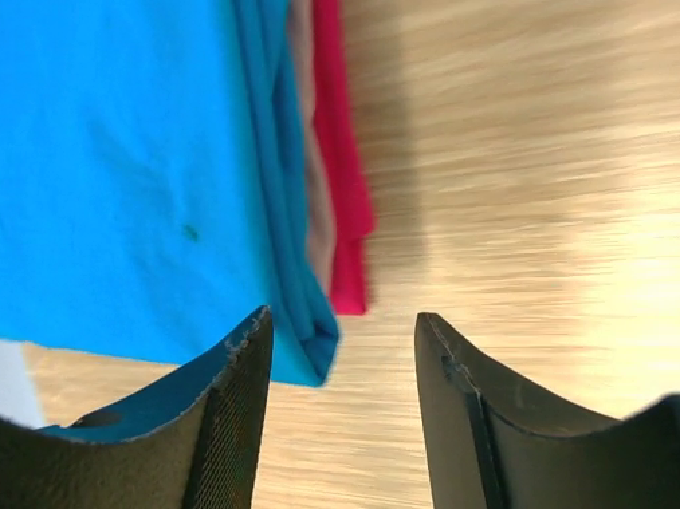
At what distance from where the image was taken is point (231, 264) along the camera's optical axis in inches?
6.50

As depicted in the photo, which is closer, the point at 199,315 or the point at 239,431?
the point at 239,431

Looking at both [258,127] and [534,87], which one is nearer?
[258,127]

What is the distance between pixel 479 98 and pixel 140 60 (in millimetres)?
114

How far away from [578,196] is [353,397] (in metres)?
0.13

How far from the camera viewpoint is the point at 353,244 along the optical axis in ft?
0.71

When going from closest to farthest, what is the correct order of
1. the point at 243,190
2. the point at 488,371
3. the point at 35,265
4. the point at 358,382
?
the point at 488,371 < the point at 243,190 < the point at 35,265 < the point at 358,382

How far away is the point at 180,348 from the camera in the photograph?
190mm

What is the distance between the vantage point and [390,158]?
208mm

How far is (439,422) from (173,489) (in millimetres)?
62

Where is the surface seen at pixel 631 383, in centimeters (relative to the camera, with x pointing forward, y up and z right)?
(19.1, -4.8, 10.9)

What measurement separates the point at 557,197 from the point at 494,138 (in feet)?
0.10

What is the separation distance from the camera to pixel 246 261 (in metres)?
0.16

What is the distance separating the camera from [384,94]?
0.663 feet

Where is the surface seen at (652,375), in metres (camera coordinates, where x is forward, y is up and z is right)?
(0.187, -0.044, 0.114)

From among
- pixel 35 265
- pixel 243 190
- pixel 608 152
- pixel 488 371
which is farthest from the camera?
pixel 35 265

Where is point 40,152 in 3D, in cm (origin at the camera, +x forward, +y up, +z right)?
(19.4, 3.7, -10.9)

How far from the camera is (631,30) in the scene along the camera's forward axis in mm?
163

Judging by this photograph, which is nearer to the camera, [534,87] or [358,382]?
[534,87]

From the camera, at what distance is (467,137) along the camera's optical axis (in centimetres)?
19.3

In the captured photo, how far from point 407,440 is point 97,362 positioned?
0.19m

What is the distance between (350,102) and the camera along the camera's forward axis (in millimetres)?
208

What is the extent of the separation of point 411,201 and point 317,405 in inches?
4.41
